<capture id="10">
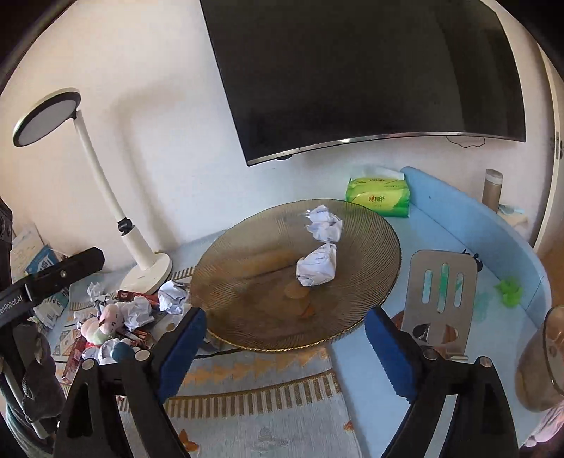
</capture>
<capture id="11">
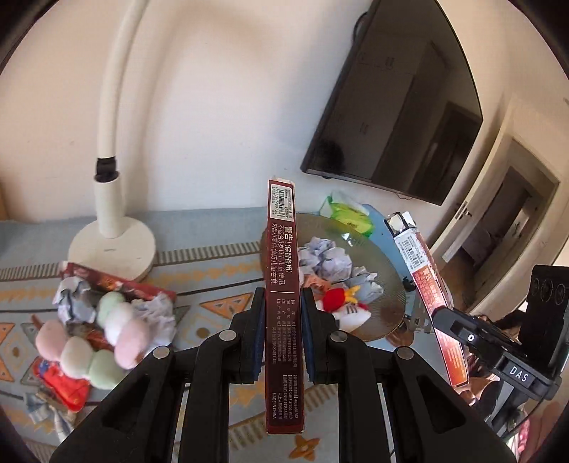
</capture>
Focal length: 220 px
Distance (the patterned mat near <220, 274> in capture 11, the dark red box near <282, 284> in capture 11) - 10 inches.
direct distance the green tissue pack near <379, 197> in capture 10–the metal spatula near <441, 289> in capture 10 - 11 inches.
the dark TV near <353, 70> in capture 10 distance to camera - 10 inches.
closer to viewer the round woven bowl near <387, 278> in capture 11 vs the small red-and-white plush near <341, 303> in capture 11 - The small red-and-white plush.
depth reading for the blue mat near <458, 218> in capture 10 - 11 inches.
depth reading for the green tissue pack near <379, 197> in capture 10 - 15 inches.
